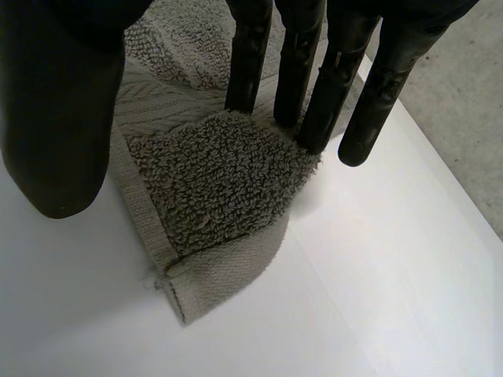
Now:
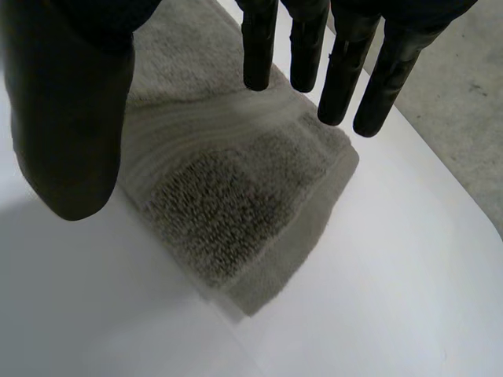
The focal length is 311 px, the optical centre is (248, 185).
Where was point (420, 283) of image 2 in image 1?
[469, 302]
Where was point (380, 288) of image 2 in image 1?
[435, 293]
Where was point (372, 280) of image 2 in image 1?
[428, 283]
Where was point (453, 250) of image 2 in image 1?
[494, 285]
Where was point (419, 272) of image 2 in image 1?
[467, 292]
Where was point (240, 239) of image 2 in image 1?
moved
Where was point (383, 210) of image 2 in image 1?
[433, 228]
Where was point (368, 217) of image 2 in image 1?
[421, 229]
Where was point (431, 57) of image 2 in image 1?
[474, 105]
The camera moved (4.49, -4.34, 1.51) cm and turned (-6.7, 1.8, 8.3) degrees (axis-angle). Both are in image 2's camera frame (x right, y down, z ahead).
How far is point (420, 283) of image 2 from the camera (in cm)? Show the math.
Match in image 1: (469, 302)
Lens distortion: small
Corrected for the turn = (469, 302) rotated by (6.7, -1.8, -8.3) degrees = (460, 230)
Disparity in y = 230 − 283 = -53 px
Pixels from centre = 230 − 185 = 45 px
Depth = (focal length × move down − pixels from centre × move ahead) ÷ disparity = (311 × (-4.34) − 45 × 1.51) ÷ (-53) = (-1349.74 − 67.95) ÷ (-53) = -1417.69 ÷ (-53) = 26.7 cm
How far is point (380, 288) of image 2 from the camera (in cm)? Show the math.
Match in image 1: (435, 293)
Lens distortion: small
Corrected for the turn = (435, 293) rotated by (6.7, -1.8, -8.3) degrees = (427, 226)
Disparity in y = 226 − 288 = -62 px
Pixels from centre = 226 − 185 = 41 px
Depth = (focal length × move down − pixels from centre × move ahead) ÷ disparity = (311 × (-4.34) − 41 × 1.51) ÷ (-62) = (-1349.74 − 61.91) ÷ (-62) = -1411.65 ÷ (-62) = 22.8 cm
